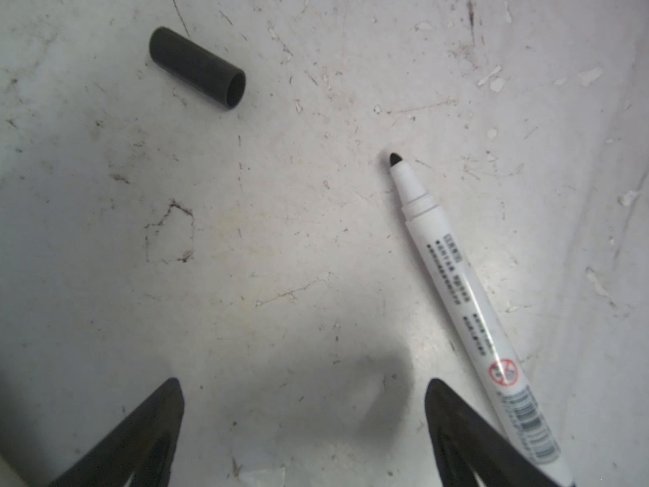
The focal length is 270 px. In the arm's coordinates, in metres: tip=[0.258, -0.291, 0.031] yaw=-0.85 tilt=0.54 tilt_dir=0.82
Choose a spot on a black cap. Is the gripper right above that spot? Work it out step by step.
Black cap: at (199, 70)
Going straight down, the gripper lands at: (306, 381)
Gap right in the picture ≈ -0.037 m
Gap up in the picture ≈ 0.110 m
Picture right, in the arm's axes = (cos(yaw), sin(yaw)) = (cos(-0.85), sin(-0.85)) = (0.660, -0.751)
Picture up, in the arm's axes = (-sin(yaw), cos(yaw)) = (0.751, 0.660)
Move = gap right × picture right + gap up × picture up = -0.037 × (0.660, -0.751) + 0.110 × (0.751, 0.660) = (0.058, 0.100) m
Target = tip + move = (0.258, -0.291) + (0.058, 0.100) = (0.316, -0.191) m
Length of the move = √(0.058² + 0.100²) = 0.116 m
Lined up (within 0.02 m)? 0.116 ≥ 0.02, so no
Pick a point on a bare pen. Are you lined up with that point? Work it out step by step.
Bare pen: at (469, 295)
Going straight down, the gripper lands at: (306, 381)
Gap right in the picture ≈ 0.061 m
Gap up in the picture ≈ 0.032 m
Picture right, in the arm's axes = (cos(yaw), sin(yaw)) = (cos(-0.85), sin(-0.85)) = (0.660, -0.751)
Picture up, in the arm's axes = (-sin(yaw), cos(yaw)) = (0.751, 0.660)
Move = gap right × picture right + gap up × picture up = 0.061 × (0.660, -0.751) + 0.032 × (0.751, 0.660) = (0.064, -0.025) m
Target = tip + move = (0.258, -0.291) + (0.064, -0.025) = (0.322, -0.316) m
Length of the move = √(0.064² + (-0.025)²) = 0.069 m
Lined up (within 0.02 m)? 0.069 ≥ 0.02, so no
